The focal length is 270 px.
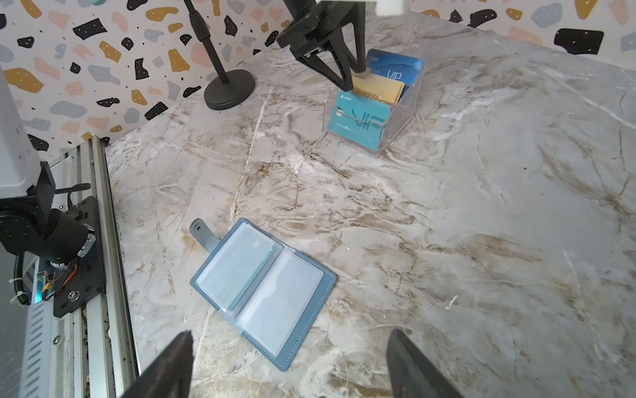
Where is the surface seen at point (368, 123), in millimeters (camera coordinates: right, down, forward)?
(68, -99, 380)

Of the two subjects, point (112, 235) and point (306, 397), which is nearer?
point (306, 397)

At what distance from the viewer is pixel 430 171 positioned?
0.359m

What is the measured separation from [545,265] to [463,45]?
1.224 ft

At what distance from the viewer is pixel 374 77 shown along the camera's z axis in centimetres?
39.1

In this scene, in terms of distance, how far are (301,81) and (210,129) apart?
20.1 cm

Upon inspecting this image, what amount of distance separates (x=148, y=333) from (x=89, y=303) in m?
0.117

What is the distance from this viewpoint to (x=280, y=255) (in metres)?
0.317

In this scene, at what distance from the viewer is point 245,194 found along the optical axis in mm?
393

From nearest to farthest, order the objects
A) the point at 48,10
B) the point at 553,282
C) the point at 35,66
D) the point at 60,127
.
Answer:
the point at 553,282 → the point at 48,10 → the point at 35,66 → the point at 60,127

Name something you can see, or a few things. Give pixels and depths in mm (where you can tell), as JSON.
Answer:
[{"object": "clear tiered rack", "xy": [389, 134]}, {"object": "card holder", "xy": [263, 287], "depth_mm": 299}]

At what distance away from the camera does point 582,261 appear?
276mm

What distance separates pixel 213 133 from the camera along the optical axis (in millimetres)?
491

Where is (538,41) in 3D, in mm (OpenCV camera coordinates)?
(358, -242, 472)

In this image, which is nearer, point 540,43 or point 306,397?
point 306,397

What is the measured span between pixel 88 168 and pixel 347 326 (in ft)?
1.921

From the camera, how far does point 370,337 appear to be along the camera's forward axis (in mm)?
266

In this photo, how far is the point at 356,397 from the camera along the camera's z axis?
0.797 feet
